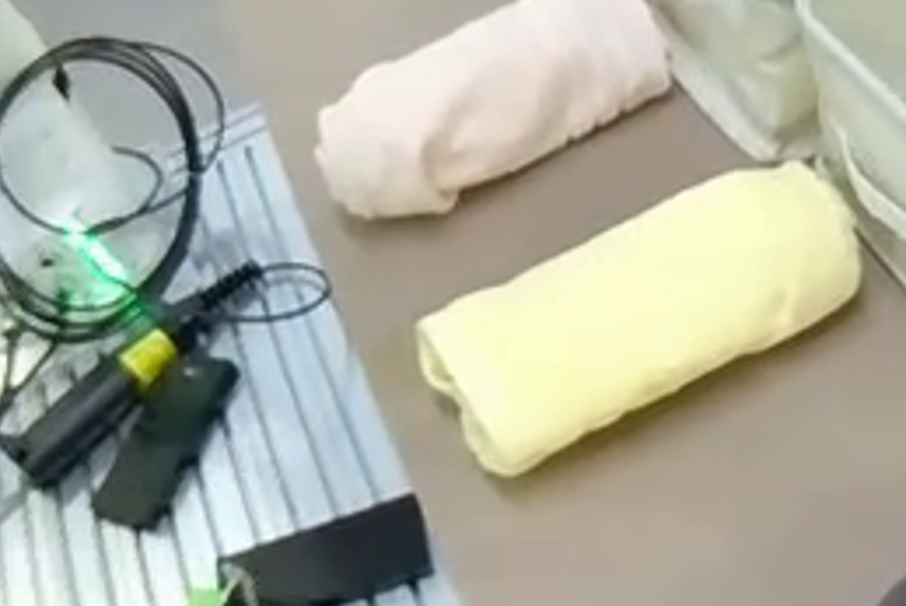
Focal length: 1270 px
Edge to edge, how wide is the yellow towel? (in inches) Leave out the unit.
3.5
